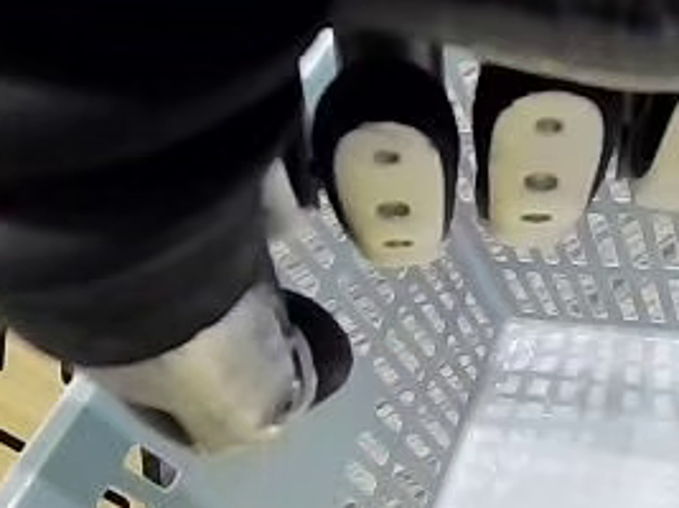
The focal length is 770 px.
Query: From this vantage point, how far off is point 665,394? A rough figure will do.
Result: about 35 cm
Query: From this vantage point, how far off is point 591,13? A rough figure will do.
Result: about 6 cm
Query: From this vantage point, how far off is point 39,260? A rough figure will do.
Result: about 7 cm
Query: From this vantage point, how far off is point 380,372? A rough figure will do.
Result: about 32 cm
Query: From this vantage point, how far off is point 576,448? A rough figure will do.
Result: about 36 cm
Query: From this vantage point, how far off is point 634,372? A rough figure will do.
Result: about 37 cm
